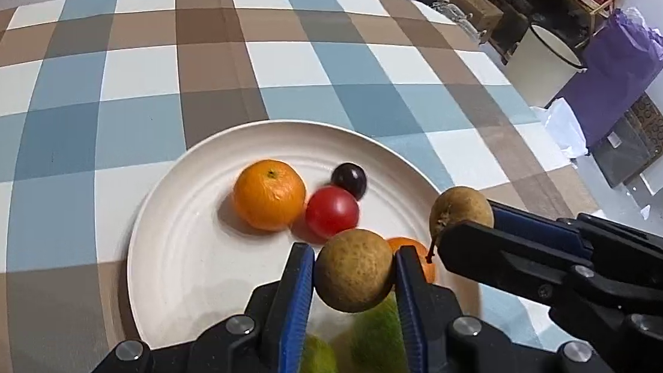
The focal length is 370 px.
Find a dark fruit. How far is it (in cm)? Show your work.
Location: (349, 177)
Edges: (335, 168), (366, 188)
Size in pixels = sqrt((366 - 335)**2 + (188 - 168)**2) = 37 px
Real size ~ 2.3 cm
Distance = focal length * real size / size in pixels = 370 * 2.3 / 37 = 23.0 cm
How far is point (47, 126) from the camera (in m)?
0.20
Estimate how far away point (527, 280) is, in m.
0.10
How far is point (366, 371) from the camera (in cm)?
15.1
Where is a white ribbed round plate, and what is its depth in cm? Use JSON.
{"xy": [195, 261], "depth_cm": 18.4}
